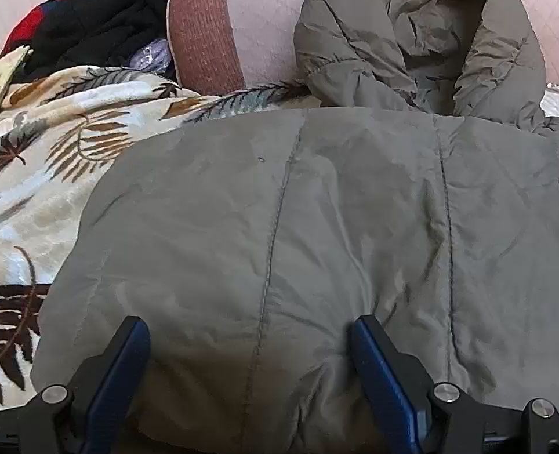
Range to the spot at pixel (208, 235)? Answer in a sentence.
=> The spot at pixel (208, 235) has a depth from the camera of 138 mm.
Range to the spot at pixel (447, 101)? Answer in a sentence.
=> The spot at pixel (447, 101) has a depth from the camera of 326 mm.
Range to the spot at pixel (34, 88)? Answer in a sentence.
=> The spot at pixel (34, 88) has a depth from the camera of 452 mm.
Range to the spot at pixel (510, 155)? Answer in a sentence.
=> The spot at pixel (510, 155) has a depth from the camera of 146 mm.
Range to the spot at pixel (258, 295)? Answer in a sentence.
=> The spot at pixel (258, 295) has a depth from the camera of 118 mm.
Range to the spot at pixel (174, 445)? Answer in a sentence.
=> The spot at pixel (174, 445) has a depth from the camera of 105 mm.
